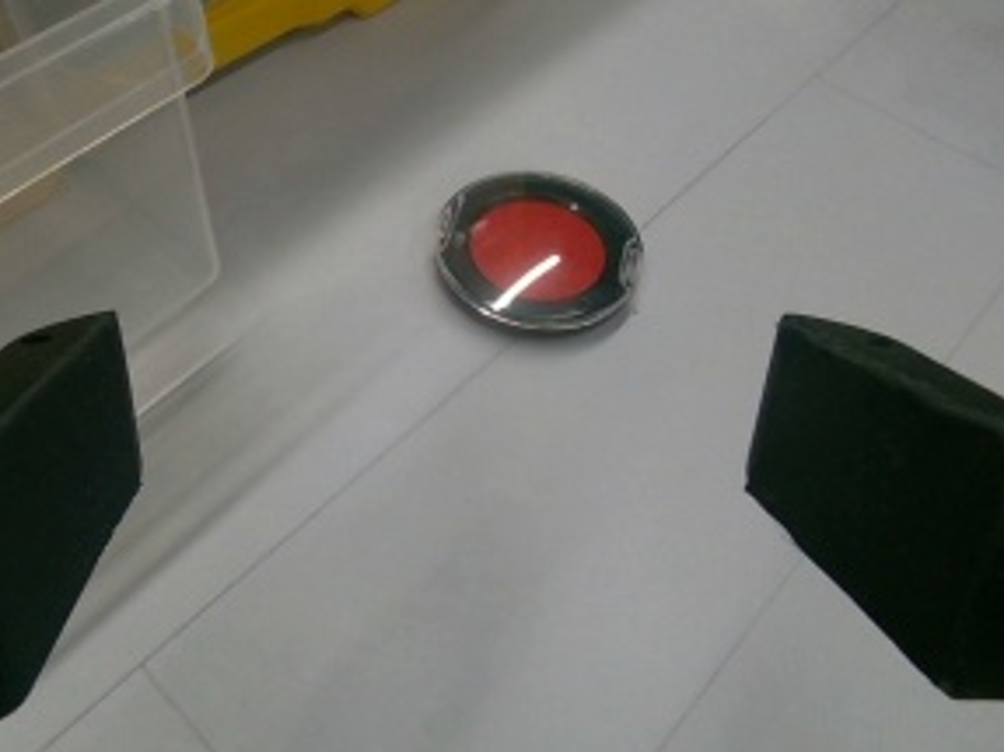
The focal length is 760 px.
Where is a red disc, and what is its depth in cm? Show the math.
Location: (536, 243)
Endpoints: (474, 253), (603, 246)
Size in the image = √((603 - 474)² + (253 - 246)²) = 129 px
Physical size ≈ 3.9 cm
Depth = focal length × physical size / size in the image = 760 × 3.9 / 129 = 23.0 cm
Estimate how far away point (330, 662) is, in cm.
17.0
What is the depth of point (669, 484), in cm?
19.5
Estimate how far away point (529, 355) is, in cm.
21.5
